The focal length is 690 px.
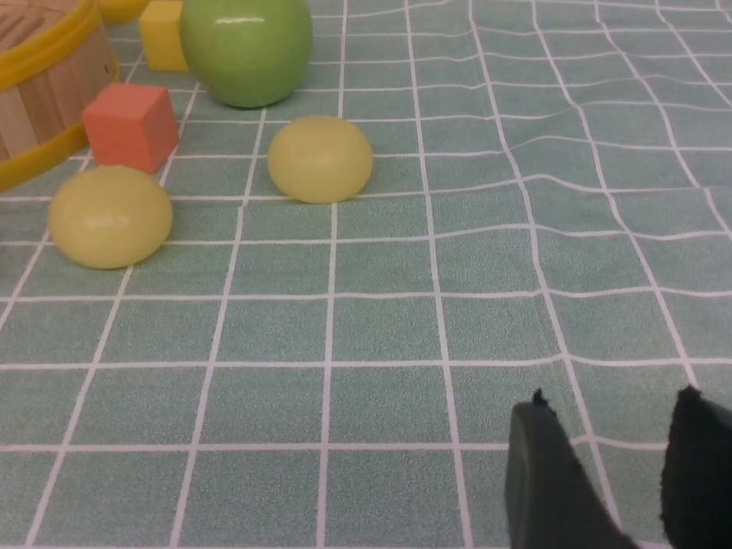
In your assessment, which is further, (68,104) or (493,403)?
(68,104)

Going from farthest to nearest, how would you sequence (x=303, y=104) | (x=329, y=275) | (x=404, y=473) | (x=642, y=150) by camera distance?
(x=303, y=104) → (x=642, y=150) → (x=329, y=275) → (x=404, y=473)

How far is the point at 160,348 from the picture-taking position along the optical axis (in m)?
0.272

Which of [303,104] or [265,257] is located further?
[303,104]

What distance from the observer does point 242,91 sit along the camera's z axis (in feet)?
1.400

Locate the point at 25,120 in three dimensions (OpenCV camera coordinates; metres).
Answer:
(-0.183, -0.083, 0.370)

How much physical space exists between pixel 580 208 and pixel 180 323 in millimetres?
182

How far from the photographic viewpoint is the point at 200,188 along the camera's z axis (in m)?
0.362

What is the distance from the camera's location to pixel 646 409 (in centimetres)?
22.8

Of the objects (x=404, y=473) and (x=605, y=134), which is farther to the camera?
(x=605, y=134)

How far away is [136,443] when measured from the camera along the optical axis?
23.7 cm

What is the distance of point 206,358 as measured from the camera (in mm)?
265

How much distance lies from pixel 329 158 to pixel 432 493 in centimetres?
18.0

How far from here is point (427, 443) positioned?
8.88 inches

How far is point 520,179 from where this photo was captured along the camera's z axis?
13.31 inches

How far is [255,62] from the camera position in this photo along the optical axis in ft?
1.355

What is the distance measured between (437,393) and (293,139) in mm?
157

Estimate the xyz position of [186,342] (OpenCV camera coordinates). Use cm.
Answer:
(-7.2, 2.7, 27.3)

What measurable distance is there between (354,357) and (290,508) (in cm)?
6.5

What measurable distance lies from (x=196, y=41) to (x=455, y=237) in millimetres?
212

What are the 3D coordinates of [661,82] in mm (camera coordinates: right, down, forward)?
(166, -108, 400)

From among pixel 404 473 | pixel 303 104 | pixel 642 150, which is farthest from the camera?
pixel 303 104

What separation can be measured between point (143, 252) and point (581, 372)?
195mm
